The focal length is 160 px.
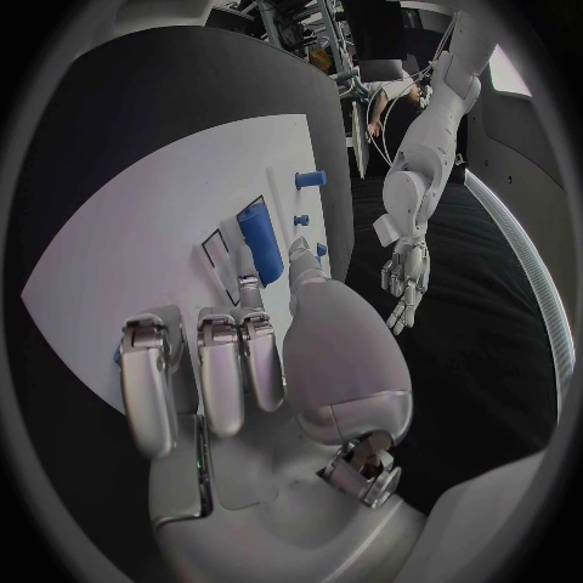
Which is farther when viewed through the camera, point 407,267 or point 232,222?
point 407,267

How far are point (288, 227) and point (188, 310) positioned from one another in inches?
6.15

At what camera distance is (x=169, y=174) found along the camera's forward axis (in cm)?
8.9

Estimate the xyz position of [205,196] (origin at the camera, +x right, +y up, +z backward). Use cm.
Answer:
(-6.8, 6.3, -11.7)

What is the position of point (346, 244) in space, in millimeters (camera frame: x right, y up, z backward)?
(236, 144, -606)

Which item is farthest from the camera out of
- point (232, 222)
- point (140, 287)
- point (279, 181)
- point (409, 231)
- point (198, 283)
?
point (409, 231)

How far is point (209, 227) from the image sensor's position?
4.90 inches

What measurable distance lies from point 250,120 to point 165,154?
0.11 m

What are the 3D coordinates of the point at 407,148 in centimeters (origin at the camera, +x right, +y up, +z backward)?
(24.0, 22.6, -22.4)

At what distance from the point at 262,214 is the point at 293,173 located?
125 mm

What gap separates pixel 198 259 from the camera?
0.393ft

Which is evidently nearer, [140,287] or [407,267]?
[140,287]

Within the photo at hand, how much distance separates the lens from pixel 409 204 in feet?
0.72

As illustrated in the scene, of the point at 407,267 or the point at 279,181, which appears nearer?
the point at 279,181

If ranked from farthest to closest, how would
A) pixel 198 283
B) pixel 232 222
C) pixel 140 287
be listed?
pixel 232 222 > pixel 198 283 > pixel 140 287

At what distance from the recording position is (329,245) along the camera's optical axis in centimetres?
41.4

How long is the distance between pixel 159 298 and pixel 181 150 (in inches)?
3.63

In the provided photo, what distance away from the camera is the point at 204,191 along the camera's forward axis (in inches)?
4.56

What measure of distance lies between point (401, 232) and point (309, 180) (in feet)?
0.65

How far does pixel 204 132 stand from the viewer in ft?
0.34

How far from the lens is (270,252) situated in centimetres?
15.1

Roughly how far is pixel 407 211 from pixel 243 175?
0.891 ft

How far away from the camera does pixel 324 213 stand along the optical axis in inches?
14.20
